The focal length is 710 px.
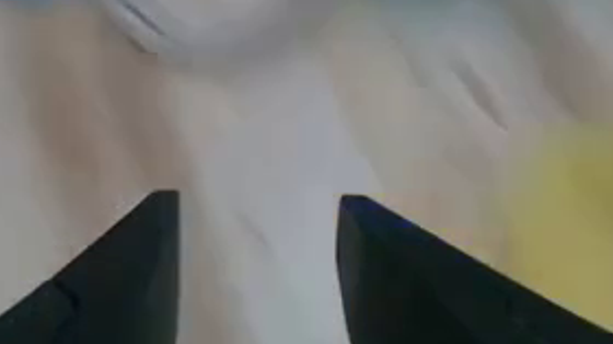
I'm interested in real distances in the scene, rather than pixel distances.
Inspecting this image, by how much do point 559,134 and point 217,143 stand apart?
0.649ft

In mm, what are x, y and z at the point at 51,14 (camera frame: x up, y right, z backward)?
(100, -163, -429)

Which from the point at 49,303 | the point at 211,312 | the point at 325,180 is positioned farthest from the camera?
the point at 325,180

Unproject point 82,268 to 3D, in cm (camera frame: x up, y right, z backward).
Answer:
(-1.1, -2.5, -7.6)

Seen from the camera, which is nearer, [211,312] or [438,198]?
[211,312]

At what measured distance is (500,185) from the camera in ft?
1.384

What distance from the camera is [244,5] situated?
446 millimetres

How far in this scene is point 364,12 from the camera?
1.486 feet

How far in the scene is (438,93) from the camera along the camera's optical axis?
1.438 ft

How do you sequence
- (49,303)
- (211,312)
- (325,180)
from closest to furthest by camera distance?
(49,303) < (211,312) < (325,180)

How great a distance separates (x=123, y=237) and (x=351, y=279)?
32 millimetres

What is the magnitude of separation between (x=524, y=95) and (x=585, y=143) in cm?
4.3

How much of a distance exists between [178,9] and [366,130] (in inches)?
5.52

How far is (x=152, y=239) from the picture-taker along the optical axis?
8.4 cm

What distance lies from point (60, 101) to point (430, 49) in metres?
0.229

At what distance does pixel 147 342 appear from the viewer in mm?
74

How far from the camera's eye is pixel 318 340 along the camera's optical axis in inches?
15.01

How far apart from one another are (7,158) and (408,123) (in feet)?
0.773

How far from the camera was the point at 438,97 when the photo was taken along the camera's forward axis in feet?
1.435

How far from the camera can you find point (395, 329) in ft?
0.278

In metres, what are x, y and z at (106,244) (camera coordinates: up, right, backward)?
(-0.009, -0.024, -0.083)

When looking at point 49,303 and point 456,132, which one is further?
point 456,132

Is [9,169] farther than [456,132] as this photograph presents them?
No
